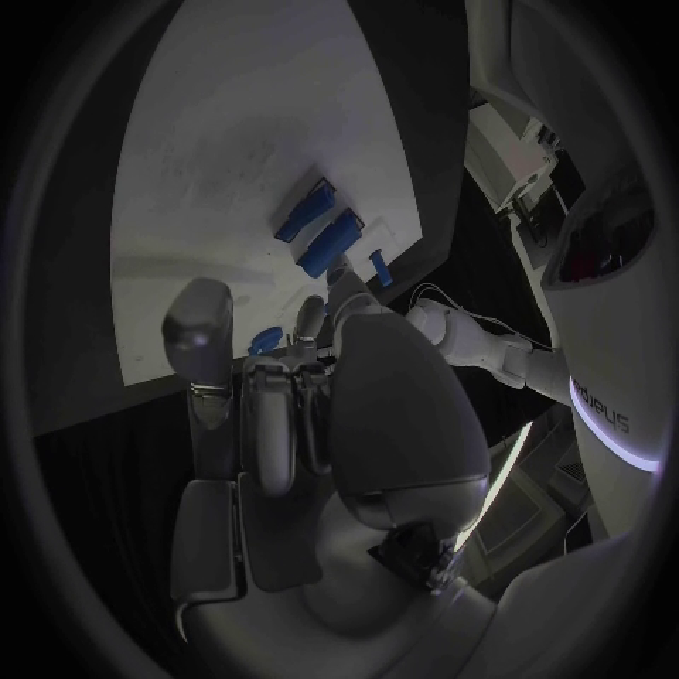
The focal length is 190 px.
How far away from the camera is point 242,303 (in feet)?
0.651

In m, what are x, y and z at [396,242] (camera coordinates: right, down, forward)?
(0.104, -0.131, 0.296)

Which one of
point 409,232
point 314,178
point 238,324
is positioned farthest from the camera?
point 409,232

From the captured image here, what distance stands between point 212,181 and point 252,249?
0.070 metres

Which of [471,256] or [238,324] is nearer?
[238,324]

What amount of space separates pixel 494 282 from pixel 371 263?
3.834ft

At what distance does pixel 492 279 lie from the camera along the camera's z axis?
3.121 ft

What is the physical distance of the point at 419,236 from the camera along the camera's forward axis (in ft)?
1.079

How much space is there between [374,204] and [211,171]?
164 mm

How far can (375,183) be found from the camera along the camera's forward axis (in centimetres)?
16.2

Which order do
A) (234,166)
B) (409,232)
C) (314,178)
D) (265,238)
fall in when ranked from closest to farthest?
(234,166) → (314,178) → (265,238) → (409,232)

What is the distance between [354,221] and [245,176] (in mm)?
97

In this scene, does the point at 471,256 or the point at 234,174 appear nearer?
the point at 234,174

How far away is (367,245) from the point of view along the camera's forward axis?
0.811ft

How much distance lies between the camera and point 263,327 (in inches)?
12.22

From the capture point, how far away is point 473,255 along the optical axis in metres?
0.971

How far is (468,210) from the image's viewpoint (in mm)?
914

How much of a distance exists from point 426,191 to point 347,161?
0.151m

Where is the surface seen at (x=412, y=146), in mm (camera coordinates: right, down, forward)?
(74, -149, 138)

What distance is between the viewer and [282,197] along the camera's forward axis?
0.126 m

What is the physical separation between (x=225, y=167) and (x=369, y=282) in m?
0.350

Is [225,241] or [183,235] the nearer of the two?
[183,235]

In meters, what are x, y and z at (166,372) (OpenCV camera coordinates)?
(-0.277, 0.044, 0.237)
